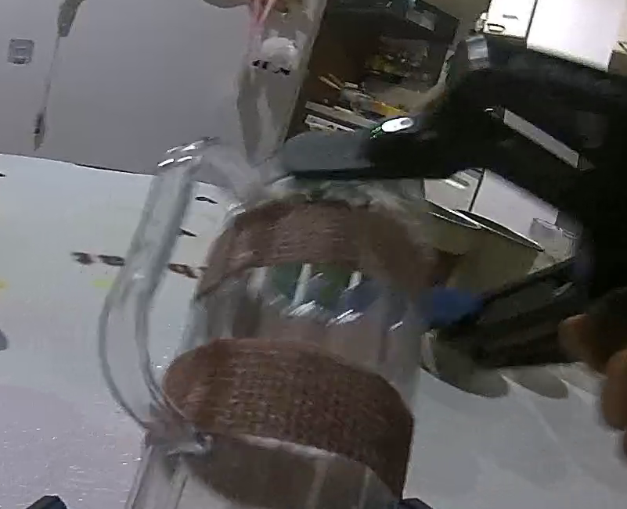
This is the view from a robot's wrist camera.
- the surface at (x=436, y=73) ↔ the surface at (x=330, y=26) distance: 0.78m
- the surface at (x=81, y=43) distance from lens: 1.14m
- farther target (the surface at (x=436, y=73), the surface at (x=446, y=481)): The surface at (x=436, y=73)
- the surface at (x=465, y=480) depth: 0.27m
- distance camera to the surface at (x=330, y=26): 3.50m
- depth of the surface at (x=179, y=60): 1.25m
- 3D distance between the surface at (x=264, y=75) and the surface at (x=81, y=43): 0.42m
